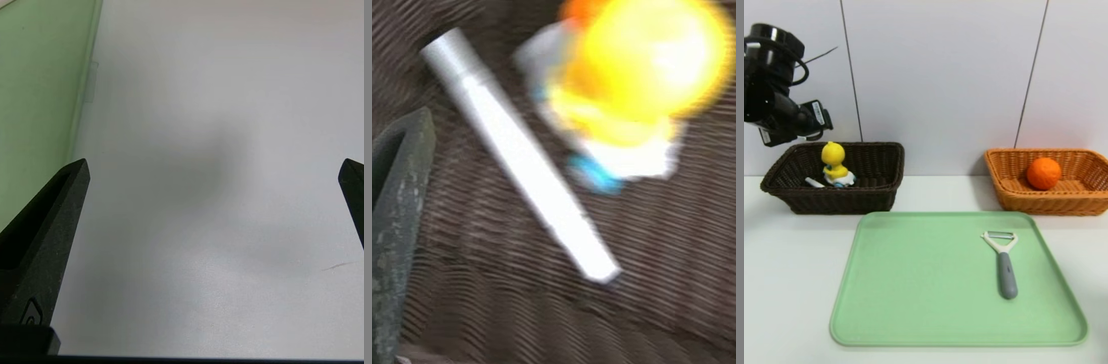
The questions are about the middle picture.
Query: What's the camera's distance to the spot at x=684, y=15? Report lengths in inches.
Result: ~7.8 inches
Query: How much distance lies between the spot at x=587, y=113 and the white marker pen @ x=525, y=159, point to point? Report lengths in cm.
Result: ~4.9 centimeters
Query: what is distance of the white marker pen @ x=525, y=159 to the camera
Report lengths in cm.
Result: ~27.4 centimeters
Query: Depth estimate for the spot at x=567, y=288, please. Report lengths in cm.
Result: ~29.5 centimeters
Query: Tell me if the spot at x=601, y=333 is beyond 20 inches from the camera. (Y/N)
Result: N
